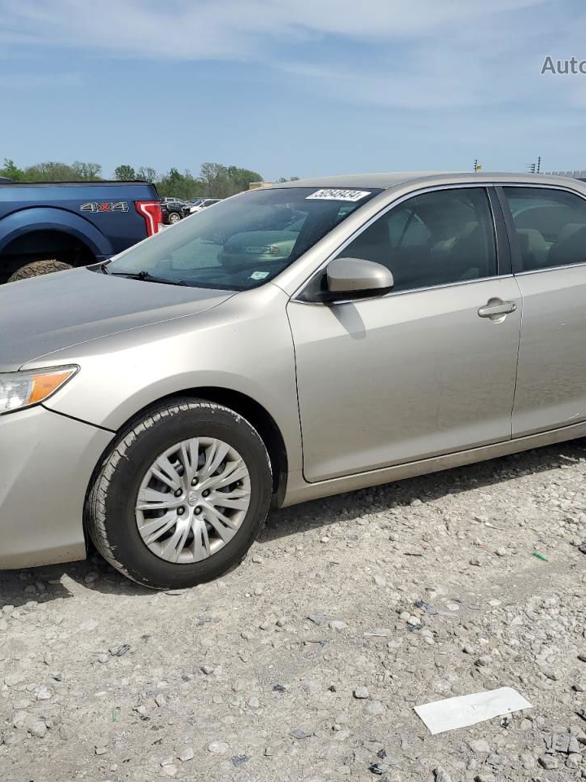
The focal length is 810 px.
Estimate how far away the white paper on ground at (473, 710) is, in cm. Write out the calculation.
Edge pixels: (422, 721), (523, 696)
True span ≈ 33.1 cm
Apparent span = √((523 - 422)² + (721 - 696)²) = 104 px
Distance from the camera = focal length · true span / apparent span = 810 · 33.1 / 104 = 257.8 cm
